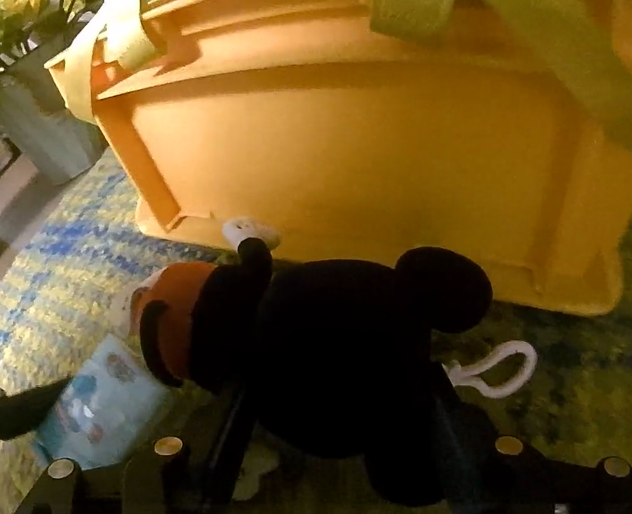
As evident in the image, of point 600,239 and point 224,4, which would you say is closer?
point 224,4

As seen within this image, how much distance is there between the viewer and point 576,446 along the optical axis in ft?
0.360

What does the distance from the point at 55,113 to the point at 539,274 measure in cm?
44.4

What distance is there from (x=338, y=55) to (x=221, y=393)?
0.335 ft

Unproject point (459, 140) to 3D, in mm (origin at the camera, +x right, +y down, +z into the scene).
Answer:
(48, -40, 119)

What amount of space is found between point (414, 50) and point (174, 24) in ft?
0.287

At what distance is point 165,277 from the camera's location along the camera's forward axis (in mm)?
127

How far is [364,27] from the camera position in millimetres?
97

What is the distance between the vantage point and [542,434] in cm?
11.8

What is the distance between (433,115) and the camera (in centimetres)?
11.5

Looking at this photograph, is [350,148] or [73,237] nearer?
[350,148]

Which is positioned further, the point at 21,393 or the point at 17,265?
the point at 17,265

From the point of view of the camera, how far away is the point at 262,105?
14.0cm

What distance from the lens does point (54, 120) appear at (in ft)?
1.067

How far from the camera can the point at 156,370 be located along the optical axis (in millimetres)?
116

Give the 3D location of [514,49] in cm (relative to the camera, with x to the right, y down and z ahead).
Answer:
(5.0, -5.4, 7.9)

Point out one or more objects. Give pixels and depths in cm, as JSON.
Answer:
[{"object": "tissue pack", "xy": [107, 402], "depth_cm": 12.3}, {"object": "plush toy", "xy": [344, 327], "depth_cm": 10.1}]

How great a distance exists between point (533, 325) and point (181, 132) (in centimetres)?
18.5
